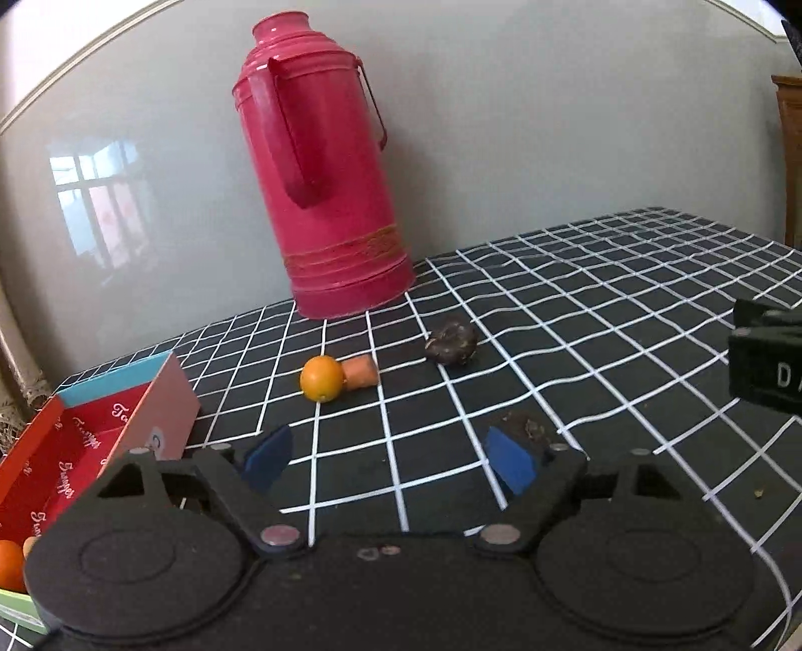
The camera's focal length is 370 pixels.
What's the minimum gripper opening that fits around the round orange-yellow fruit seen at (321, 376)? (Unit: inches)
Roughly 1.3 inches

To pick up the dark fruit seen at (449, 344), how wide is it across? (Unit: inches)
Roughly 1.4 inches

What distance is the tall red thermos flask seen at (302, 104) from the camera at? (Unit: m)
Roughly 0.301 meters

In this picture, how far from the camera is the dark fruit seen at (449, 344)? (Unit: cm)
Roughly 26.2 centimeters

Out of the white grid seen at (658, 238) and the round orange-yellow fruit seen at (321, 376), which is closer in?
The round orange-yellow fruit

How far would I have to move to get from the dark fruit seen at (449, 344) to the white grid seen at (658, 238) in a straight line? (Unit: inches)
Roughly 14.8 inches

